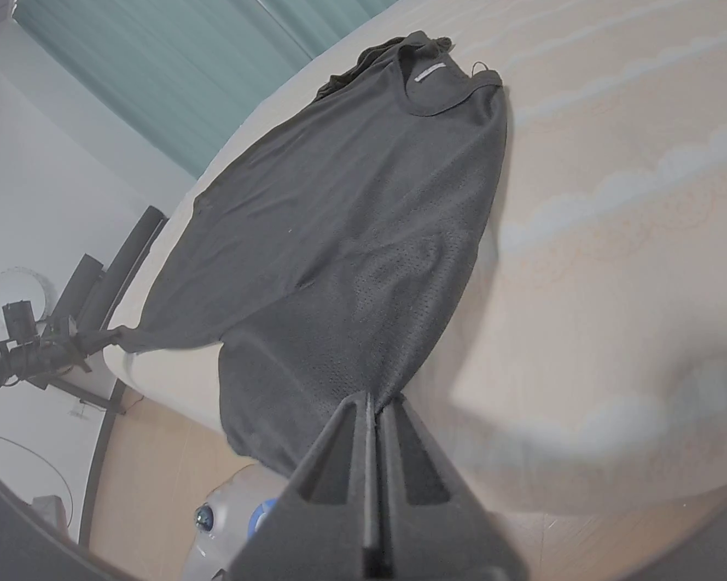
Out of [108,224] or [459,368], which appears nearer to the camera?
[459,368]

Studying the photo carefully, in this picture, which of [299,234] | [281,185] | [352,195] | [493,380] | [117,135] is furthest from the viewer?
[117,135]

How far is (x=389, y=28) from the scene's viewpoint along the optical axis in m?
0.464

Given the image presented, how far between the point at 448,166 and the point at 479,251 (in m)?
0.051

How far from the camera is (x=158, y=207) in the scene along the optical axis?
6.655 feet

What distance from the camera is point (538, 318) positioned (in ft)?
0.291

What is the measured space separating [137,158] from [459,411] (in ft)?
9.298

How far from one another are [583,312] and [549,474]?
0.053m

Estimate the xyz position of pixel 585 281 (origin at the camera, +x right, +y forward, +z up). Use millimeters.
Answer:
(76, 82, 1)

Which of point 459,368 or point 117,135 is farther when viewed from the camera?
point 117,135

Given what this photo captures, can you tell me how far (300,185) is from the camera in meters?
0.262

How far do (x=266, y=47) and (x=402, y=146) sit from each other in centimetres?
178.2

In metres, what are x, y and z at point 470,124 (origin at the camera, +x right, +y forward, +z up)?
(0.064, 0.143, 0.097)

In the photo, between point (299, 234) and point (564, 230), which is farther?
point (299, 234)

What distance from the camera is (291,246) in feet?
0.699

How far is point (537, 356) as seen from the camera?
84mm

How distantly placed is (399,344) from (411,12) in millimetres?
720

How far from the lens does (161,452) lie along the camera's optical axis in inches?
45.94

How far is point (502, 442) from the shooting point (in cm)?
8.4

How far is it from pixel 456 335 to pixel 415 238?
4.7cm

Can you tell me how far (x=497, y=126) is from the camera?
124mm

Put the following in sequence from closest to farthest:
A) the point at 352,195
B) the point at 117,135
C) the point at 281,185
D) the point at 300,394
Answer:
the point at 300,394 → the point at 352,195 → the point at 281,185 → the point at 117,135

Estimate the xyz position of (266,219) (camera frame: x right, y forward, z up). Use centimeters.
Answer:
(-9.9, 27.3, 7.0)
